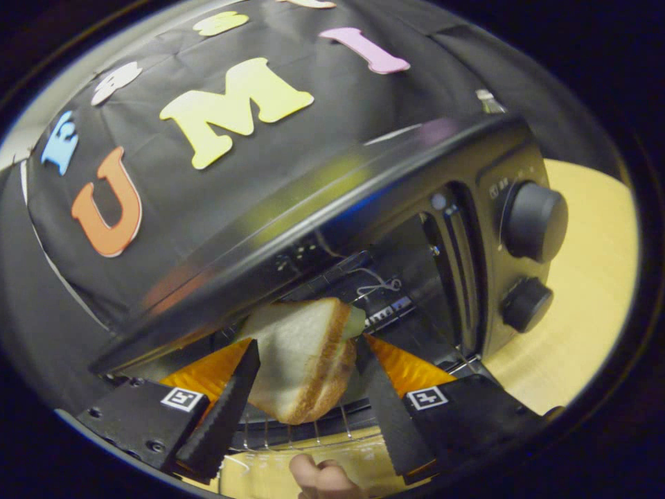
- Which is closer to the camera if you compare the sandwich at (x=303, y=357) and point (x=324, y=156)? Reply in plain English.
- The sandwich at (x=303, y=357) sits closer.
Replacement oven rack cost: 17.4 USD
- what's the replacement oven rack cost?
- The replacement oven rack costs 17.4 USD.
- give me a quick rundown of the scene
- A gripper with two dark and orange fingers is holding a piece of bread at the opening of a black toaster oven. Behind the oven is a dark cloth with colourful letters on it, and a light wood-coloured surface shows on the right. Part of someone's hand or fingers is visible at the bottom.
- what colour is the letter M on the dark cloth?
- The letter M is yellow.
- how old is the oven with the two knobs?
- I can't tell the oven's age from a photo.
- What depth would a depth sensor at the camera report for point (x=232, y=199) (centimeters)? A rough figure will do. Reply in plain English.
- About 46 cm.
- Estimate the distance from the camera to point (x=127, y=274). Answer in centimeters. A rough figure will do. Reply in plain English.
- About 44 cm.
